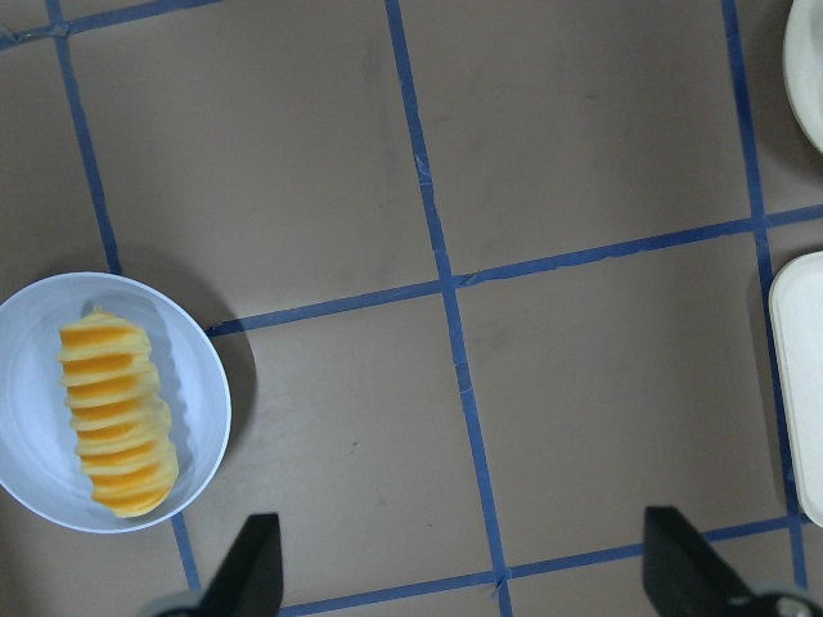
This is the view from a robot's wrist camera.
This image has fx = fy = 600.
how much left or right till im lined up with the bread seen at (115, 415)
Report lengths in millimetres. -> left 226 millimetres
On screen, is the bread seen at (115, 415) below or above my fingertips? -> above
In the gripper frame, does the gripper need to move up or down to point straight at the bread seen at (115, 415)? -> down
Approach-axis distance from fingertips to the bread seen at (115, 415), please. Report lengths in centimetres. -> around 26.1 centimetres
